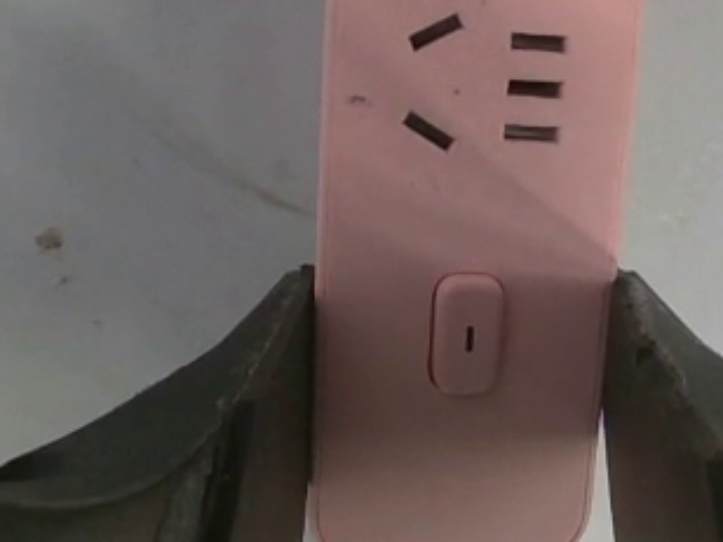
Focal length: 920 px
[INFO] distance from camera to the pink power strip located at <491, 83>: 12.8 centimetres
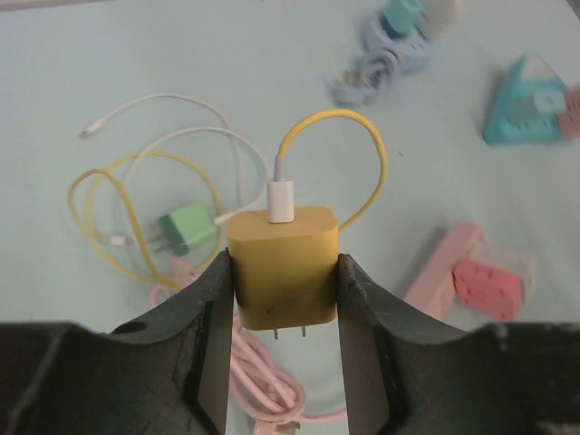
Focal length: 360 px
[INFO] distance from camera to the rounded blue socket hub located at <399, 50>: 45.2 centimetres
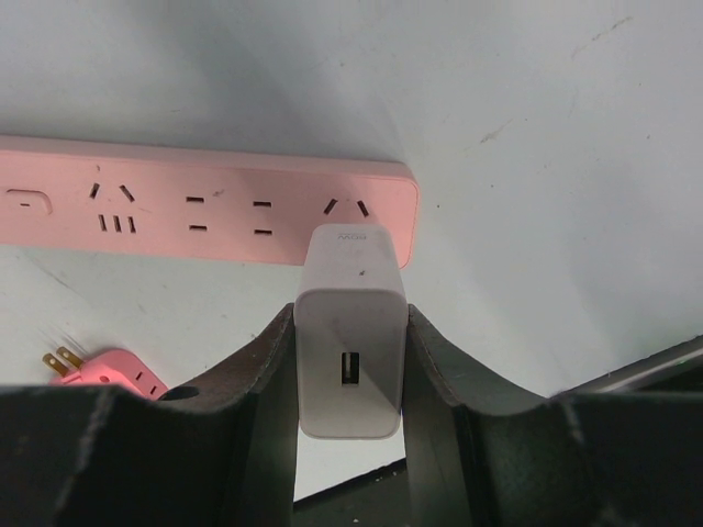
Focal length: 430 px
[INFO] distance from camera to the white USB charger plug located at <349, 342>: 11.8 centimetres
